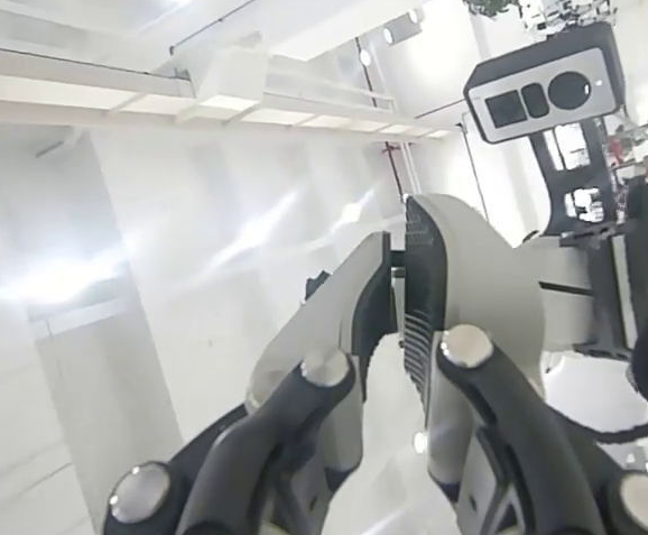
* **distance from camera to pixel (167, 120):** 585 centimeters
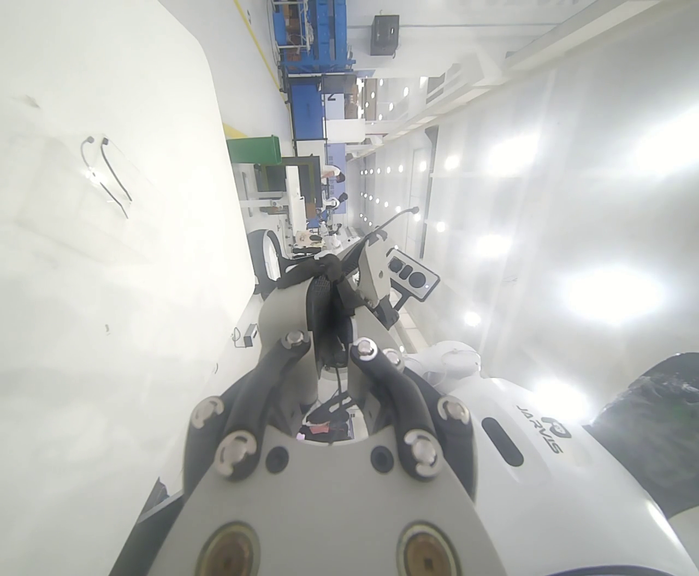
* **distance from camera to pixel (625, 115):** 290 centimeters
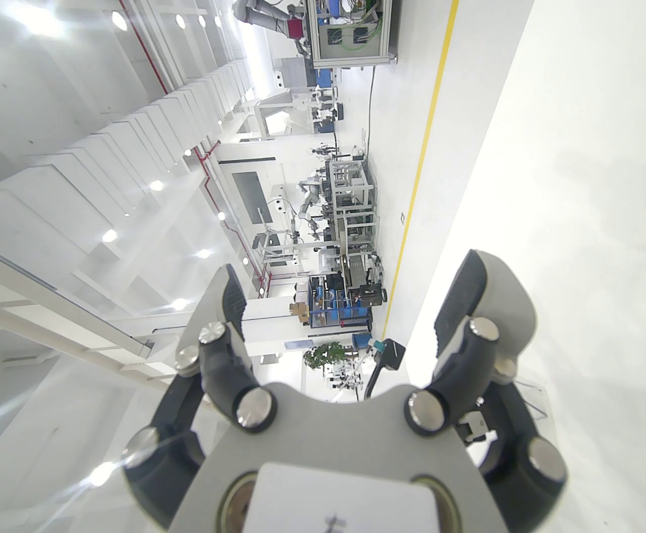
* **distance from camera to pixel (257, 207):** 652 centimeters
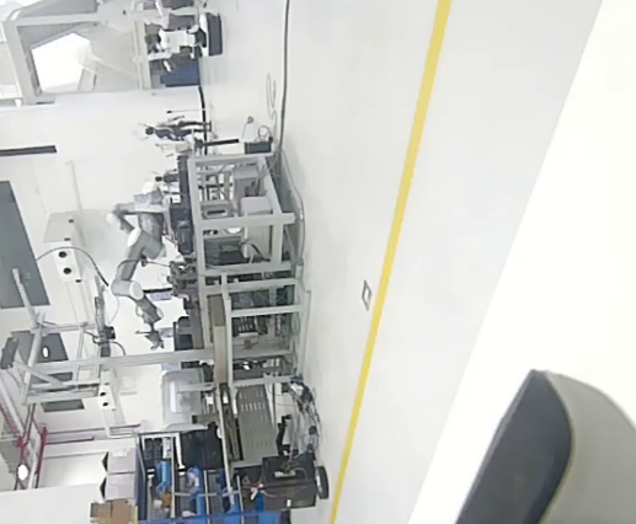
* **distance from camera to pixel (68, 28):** 599 centimeters
